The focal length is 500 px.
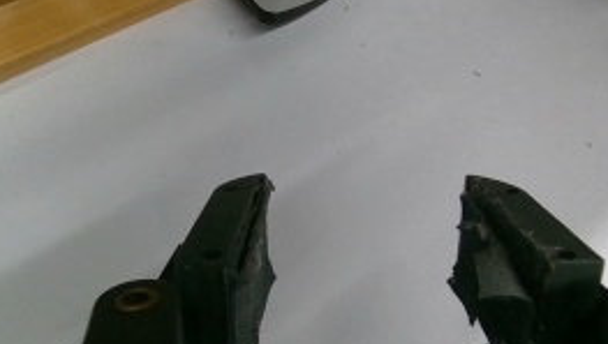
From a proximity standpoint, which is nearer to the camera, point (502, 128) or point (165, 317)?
point (165, 317)

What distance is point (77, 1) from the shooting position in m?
0.18

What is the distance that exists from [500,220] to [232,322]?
0.05 meters

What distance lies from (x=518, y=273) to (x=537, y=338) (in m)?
0.01

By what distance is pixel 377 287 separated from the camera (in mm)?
182

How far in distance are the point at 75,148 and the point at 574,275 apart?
160 millimetres

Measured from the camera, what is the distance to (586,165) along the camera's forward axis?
0.22 meters

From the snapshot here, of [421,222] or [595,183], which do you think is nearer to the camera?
[421,222]

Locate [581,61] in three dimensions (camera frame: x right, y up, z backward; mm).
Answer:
(134, 54, -239)

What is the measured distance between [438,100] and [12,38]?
16.2cm

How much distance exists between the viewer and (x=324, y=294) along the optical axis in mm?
177

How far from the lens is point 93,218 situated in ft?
0.56

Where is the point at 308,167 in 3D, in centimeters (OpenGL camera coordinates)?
(0.2, 0.2, -19.2)

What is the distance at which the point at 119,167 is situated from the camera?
6.99 inches

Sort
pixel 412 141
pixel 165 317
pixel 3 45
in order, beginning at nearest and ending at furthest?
pixel 165 317, pixel 3 45, pixel 412 141

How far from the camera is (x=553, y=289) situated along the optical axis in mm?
72

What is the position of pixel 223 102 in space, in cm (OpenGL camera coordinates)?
(-3.0, 2.6, -19.3)

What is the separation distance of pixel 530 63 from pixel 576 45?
32 millimetres

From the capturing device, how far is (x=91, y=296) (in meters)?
0.16

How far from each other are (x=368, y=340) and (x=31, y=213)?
0.398 feet

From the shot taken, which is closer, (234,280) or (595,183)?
(234,280)

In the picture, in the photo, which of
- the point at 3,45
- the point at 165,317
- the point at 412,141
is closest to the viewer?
the point at 165,317

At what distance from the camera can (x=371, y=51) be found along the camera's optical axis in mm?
215
